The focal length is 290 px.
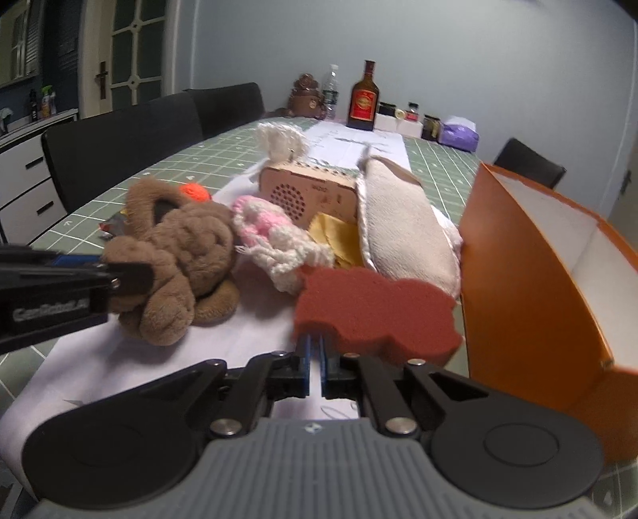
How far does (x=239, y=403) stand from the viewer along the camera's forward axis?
0.065m

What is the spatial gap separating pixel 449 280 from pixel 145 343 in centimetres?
27.4

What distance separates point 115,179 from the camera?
429 millimetres

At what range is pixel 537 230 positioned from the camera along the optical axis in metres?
0.152

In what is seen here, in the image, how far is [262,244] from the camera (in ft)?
0.722

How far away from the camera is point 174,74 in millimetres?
1083

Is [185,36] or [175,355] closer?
[175,355]

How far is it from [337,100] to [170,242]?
1096 millimetres

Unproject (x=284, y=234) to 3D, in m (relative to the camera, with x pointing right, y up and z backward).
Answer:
(-0.022, 0.025, -0.220)

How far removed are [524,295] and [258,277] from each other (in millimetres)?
218

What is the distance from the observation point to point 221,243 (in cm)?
21.3

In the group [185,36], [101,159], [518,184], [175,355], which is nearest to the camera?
[175,355]

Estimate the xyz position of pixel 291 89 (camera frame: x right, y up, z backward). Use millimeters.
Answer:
(-94, 729, -1058)

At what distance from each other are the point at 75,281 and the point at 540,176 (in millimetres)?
892

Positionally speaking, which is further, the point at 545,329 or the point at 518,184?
the point at 518,184

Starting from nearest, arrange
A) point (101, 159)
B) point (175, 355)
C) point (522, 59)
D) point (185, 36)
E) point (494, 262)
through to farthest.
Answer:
point (175, 355) → point (494, 262) → point (101, 159) → point (522, 59) → point (185, 36)

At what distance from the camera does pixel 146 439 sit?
46mm

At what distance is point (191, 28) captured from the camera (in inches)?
37.04

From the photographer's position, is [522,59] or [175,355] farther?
[522,59]

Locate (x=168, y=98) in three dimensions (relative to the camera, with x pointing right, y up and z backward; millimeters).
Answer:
(-335, 393, -546)

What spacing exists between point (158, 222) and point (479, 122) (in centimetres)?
121.6

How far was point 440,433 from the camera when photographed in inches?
2.04

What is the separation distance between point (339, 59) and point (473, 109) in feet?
1.836
